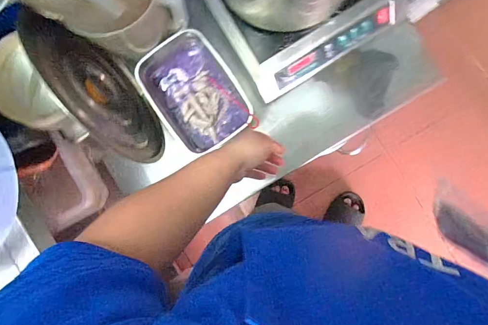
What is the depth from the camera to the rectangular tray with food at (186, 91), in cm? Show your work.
Opposite edges: (159, 44), (228, 141)
Real span parallel to the image plane ~ 27.5 cm
Span in pixels = sqrt((228 - 159)**2 + (141 - 44)**2) = 119 px
Focal length ~ 350 px
Distance from the camera = focal length * real span / span in pixels = 350 * 27.5 / 119 = 80.9 cm
